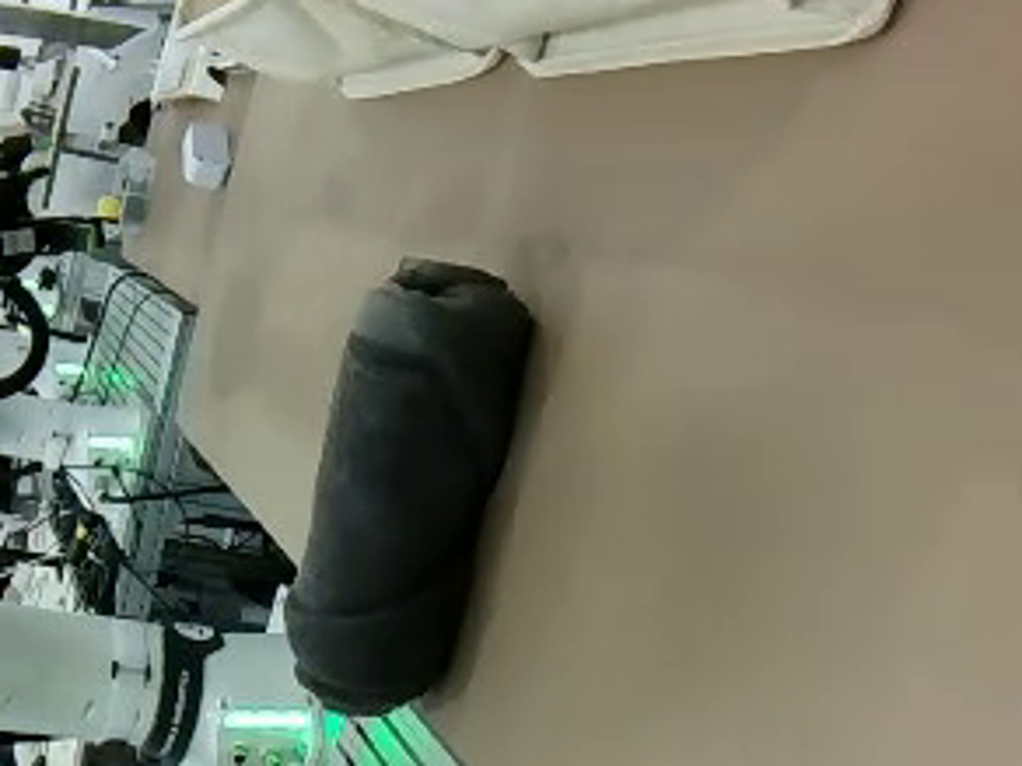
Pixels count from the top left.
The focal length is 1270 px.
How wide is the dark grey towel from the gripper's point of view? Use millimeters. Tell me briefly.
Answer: About 75 millimeters across.
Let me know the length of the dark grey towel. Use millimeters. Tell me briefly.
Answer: About 205 millimeters, I think.
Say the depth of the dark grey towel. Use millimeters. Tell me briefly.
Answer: Somewhere near 531 millimeters.
